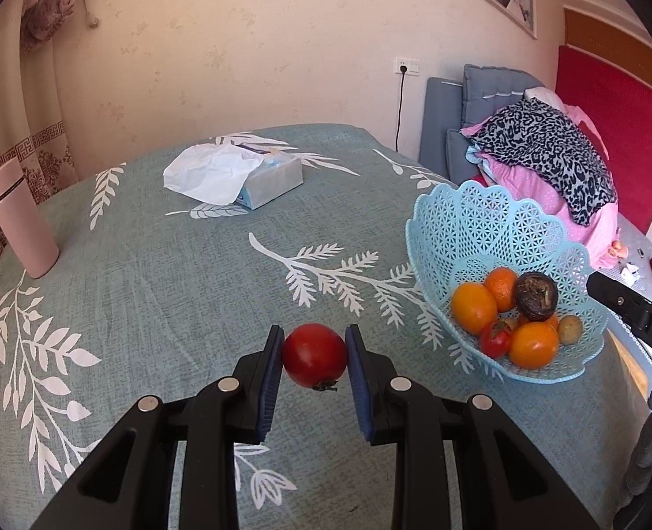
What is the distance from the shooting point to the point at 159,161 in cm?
37.4

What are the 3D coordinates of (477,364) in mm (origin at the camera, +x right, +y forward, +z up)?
(118, 178, -77)

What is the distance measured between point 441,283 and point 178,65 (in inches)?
40.80

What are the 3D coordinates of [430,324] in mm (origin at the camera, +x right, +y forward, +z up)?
(85, 206, -48)

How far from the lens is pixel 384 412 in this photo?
2.80 inches

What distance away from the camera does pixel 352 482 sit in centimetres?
12.1

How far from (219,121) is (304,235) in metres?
0.872

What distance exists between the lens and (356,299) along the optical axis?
0.222m

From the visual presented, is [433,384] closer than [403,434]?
No

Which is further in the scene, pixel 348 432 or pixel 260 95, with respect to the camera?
pixel 260 95

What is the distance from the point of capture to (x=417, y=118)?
130.8 centimetres

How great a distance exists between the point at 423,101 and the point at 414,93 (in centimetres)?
8.7

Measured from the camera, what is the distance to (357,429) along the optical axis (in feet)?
0.481

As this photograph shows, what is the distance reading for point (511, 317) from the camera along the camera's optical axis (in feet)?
0.671

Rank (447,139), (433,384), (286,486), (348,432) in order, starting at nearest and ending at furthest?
(286,486), (348,432), (433,384), (447,139)

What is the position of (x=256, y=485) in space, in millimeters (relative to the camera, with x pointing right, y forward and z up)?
(-39, 116, -129)

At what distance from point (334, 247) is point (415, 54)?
4.605 feet

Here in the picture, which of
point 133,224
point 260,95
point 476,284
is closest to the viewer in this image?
point 476,284

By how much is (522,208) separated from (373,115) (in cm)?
115.2

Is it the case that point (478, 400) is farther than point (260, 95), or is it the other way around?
point (260, 95)

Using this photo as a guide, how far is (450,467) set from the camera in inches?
4.54

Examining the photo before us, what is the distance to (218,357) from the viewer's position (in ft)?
0.580

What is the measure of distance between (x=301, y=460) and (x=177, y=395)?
0.309 ft
